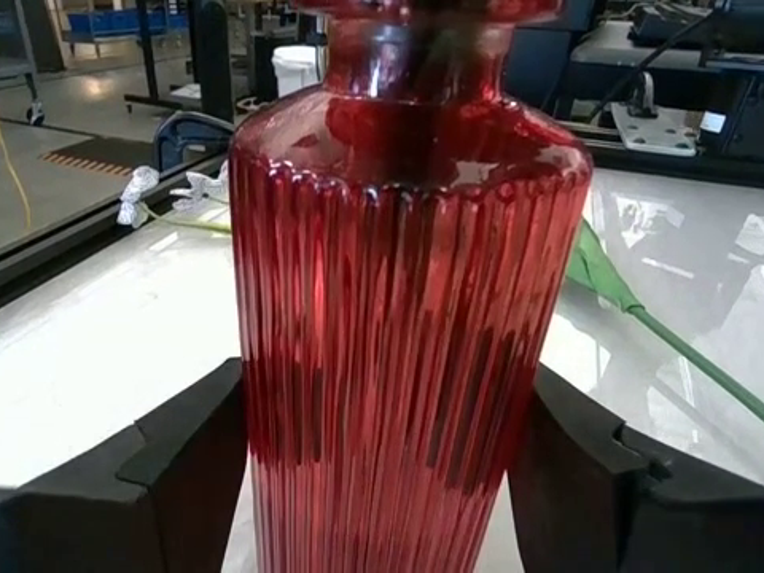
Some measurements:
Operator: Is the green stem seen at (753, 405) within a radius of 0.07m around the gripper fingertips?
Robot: nope
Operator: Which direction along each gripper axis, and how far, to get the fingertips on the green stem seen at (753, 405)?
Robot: right: 0.142m, then down: 0.042m, then forward: 0.057m
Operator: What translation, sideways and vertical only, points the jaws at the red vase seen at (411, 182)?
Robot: right: 0.001m, then up: 0.047m
